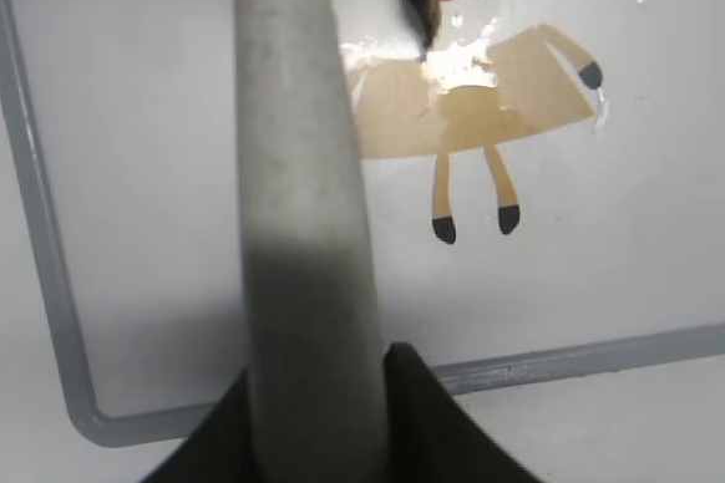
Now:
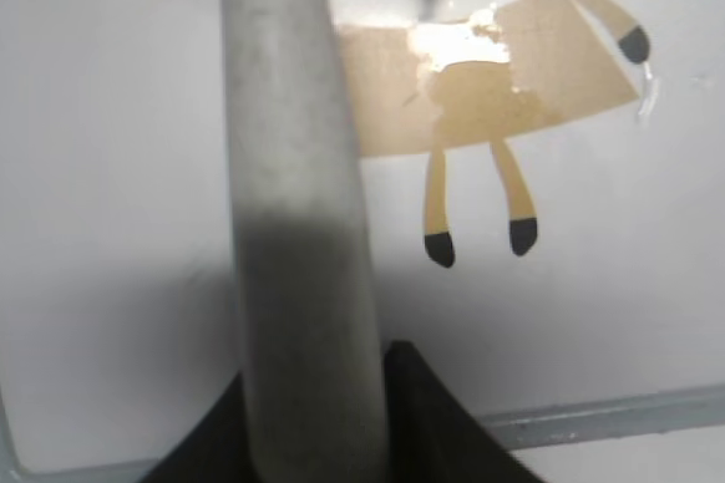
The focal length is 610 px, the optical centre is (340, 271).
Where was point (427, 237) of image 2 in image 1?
[435, 220]
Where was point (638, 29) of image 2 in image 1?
[593, 63]
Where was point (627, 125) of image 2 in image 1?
[586, 134]
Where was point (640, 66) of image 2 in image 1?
[595, 91]
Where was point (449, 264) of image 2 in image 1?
[451, 241]
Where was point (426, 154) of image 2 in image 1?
[434, 156]
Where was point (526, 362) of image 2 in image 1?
[511, 318]
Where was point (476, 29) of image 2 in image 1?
[472, 61]
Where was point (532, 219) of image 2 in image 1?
[516, 206]
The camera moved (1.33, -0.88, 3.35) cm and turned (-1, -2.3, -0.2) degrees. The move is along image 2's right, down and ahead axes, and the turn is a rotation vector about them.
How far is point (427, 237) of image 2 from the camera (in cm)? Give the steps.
In image 1: (435, 220)
Lens distortion: small
With the camera's turn undone = (435, 220) rotated by (1, 2.3, 0.2) degrees = (461, 209)
Shift in x = 461 − 427 = 34 px
Pixels from centre = 461 − 340 = 121 px
Depth = (focal length × move right − pixels from centre × move ahead) / shift = (610 × 1.33 − 121 × 3.35) / 34 = (811.3 − 405.35) / 34 = 405.95 / 34 = 11.9 cm
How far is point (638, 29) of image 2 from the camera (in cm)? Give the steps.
In image 1: (593, 63)
Lens distortion: small
With the camera's turn undone = (593, 63) rotated by (1, 2.3, 0.2) degrees = (625, 48)
Shift in y = 48 − 29 = 19 px
Pixels from centre = 48 − 271 = -223 px
Depth = (focal length × move down − pixels from centre × move ahead) / shift = (610 × (-0.88) − (-223) × 3.35) / 19 = (-536.8 − (-747.05)) / 19 = 210.25 / 19 = 11.1 cm
